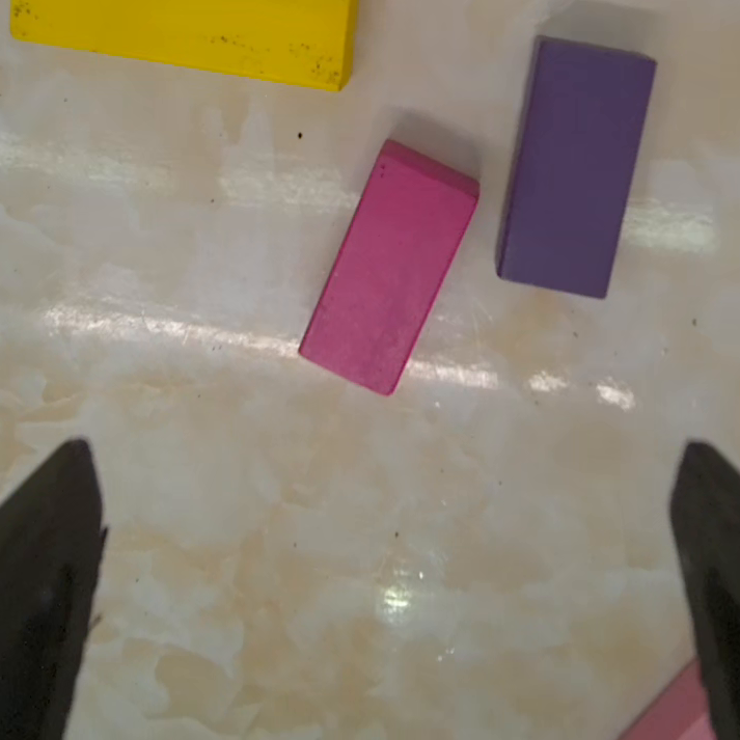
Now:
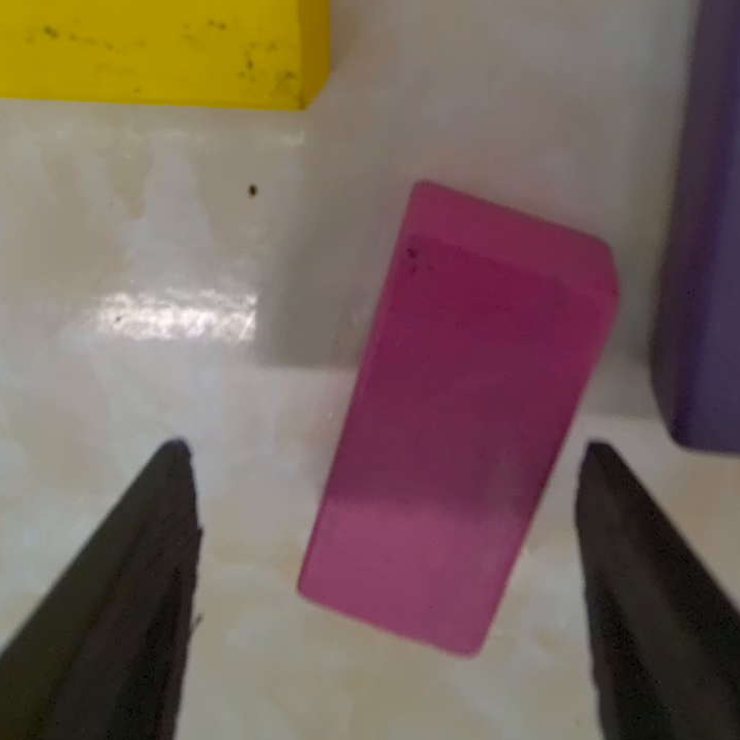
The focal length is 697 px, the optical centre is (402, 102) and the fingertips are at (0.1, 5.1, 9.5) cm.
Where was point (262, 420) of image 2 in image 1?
[284, 266]
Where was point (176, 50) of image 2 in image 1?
[283, 55]
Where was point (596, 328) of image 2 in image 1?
[466, 218]
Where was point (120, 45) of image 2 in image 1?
[257, 49]
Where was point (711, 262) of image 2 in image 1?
[519, 183]
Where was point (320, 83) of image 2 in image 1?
[346, 80]
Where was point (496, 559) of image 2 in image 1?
[407, 335]
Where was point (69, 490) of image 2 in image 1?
[162, 304]
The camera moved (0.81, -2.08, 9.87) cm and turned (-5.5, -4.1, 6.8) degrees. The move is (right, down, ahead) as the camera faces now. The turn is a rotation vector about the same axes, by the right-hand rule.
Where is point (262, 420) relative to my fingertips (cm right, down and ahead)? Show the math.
Match in image 1: (284, 266)
Lens distortion: small
With the camera's turn undone = (284, 266) rotated by (5.5, 4.1, -6.8) degrees = (352, 205)
Shift in y = 205 - 420 = -215 px
Pixels from centre = 205 - 102 = 103 px
Depth = (focal length * move down - pixels from centre * move ahead) / shift = (697 * (-2.08) - 103 * 9.87) / (-215) = (-1449.76 - 1016.61) / (-215) = -2466.37 / (-215) = 11.5 cm
Right of the camera ≈ -2.3 cm
Down from the camera ≈ 4.9 cm
From the fingertips = (right, down, depth) - fingertips = (-2.3, 4.9, 11.5) - (0.1, 5.1, 9.5) = (-2.4, -0.2, 2.0) cm
Between the fingers? no
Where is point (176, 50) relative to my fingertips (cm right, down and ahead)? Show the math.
Match in image 1: (283, 55)
Lens distortion: small
With the camera's turn undone = (283, 55) rotated by (5.5, 4.1, -6.8) degrees = (324, 0)
Shift in x = 324 - 176 = 148 px
Pixels from centre = 324 - 402 = -78 px
Depth = (focal length * move right - pixels from centre * move ahead) / shift = (697 * 0.81 - (-78) * 9.87) / 148 = (564.57 - (-769.86)) / 148 = 1334.43 / 148 = 9.0 cm
Right of the camera = (x - centre x) * depth / focal length = (176 - 402) * 9.0 / 697 = -2.9 cm
Down from the camera = (y - centre y) * depth / focal length = (50 - 102) * 9.0 / 697 = -0.7 cm
From the fingertips = (right, down, depth) - fingertips = (-2.9, -0.7, 9.0) - (0.1, 5.1, 9.5) = (-3.0, -5.8, -0.5) cm
Between the fingers? no
